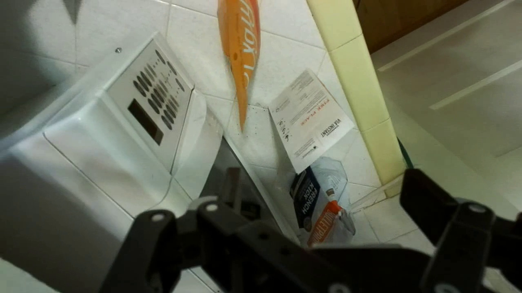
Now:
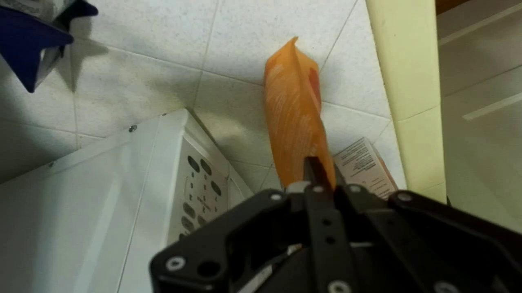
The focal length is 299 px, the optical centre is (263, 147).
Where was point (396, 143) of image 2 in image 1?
[336, 74]
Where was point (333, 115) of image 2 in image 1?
[277, 45]
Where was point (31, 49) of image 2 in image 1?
out of view
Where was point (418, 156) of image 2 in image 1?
[358, 88]
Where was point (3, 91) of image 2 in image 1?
[24, 23]
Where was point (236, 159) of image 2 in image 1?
[204, 91]
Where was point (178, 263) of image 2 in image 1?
on the gripper
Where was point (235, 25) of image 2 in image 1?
out of view
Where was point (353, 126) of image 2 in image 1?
[296, 56]
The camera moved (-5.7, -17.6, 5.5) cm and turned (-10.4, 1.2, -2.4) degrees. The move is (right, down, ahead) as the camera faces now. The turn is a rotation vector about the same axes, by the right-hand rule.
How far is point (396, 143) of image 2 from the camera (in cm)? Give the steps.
Same point in image 1: (336, 74)
Lens distortion: small
Corrected for the turn = (336, 74) rotated by (10.4, -1.2, 2.4) degrees = (338, 17)
Parallax in y = 17 - 143 = -126 px
Pixels from centre = 17 - 147 = -130 px
Depth = (focal length * move down - pixels from centre * move ahead) / parallax = (299 * (-17.6) - (-130) * 5.5) / (-126) = (-5262.4 - (-715)) / (-126) = -4547.4 / (-126) = 36.1 cm
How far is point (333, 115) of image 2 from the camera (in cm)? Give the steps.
Same point in image 1: (277, 45)
Lens distortion: small
Corrected for the turn = (277, 45) rotated by (10.4, -1.2, 2.4) degrees = (277, -20)
Parallax in y = -20 - 115 = -135 px
Pixels from centre = -20 - 147 = -167 px
Depth = (focal length * move down - pixels from centre * move ahead) / parallax = (299 * (-17.6) - (-167) * 5.5) / (-135) = (-5262.4 - (-918.5)) / (-135) = -4343.9 / (-135) = 32.2 cm
